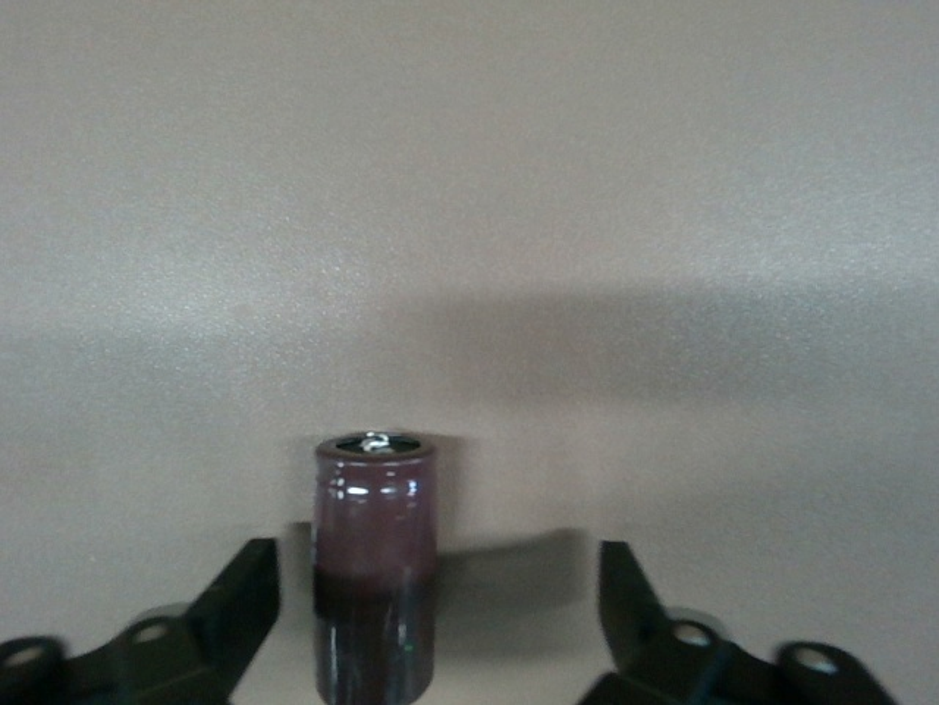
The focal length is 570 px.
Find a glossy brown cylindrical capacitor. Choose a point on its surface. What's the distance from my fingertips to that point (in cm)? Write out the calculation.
Where the fingertips would meet: at (438, 574), depth ≈ 16.4 cm
Glossy brown cylindrical capacitor: at (376, 481), depth ≈ 13.0 cm
Ahead = object depth - fingertip depth = 13.0 - 16.4 = -3.4 cm
Right of the fingertips ≈ -1.2 cm
Down from the fingertips ≈ -3.4 cm
Distance = sqrt(ahead^2 + right^2 + down^2) = sqrt((-3.4)^2 + (-1.2)^2 + (-3.4)^2) = 5.0 cm
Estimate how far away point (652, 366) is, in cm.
15.5
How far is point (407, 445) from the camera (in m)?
0.153
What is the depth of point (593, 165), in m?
0.152
